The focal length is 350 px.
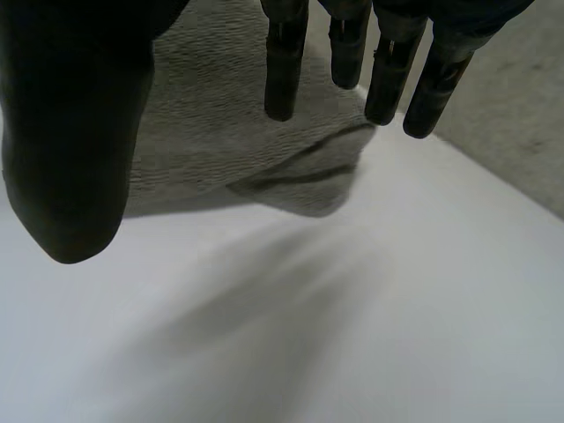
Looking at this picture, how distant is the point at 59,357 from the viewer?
8.71 inches

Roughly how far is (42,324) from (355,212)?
1.022ft

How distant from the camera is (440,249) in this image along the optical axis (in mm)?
403

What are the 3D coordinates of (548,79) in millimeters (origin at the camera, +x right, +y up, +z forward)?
(414, 198, 528)

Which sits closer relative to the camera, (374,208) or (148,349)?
(148,349)

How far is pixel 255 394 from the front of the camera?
0.782ft

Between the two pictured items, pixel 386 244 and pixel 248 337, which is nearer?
pixel 248 337

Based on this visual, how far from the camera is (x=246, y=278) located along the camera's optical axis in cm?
30.0

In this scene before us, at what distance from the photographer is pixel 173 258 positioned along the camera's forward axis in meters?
0.293

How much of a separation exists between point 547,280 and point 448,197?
154 mm

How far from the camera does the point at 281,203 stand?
37.3 centimetres

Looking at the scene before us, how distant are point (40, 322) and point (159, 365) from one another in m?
0.086

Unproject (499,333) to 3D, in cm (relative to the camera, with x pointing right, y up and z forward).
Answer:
(21.5, -12.2, 33.5)

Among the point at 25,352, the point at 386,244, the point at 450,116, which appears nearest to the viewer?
the point at 25,352

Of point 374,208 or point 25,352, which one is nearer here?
point 25,352

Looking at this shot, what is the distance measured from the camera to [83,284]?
0.841ft

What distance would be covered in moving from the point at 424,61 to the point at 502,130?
0.187 meters

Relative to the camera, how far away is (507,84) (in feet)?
1.849

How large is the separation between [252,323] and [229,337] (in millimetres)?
22

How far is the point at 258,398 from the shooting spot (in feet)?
0.778

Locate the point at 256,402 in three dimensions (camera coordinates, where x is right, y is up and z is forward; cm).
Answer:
(-1.6, -13.2, 23.6)

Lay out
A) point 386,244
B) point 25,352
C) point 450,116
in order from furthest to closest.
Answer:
1. point 450,116
2. point 386,244
3. point 25,352

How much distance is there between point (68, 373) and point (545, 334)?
1.404ft
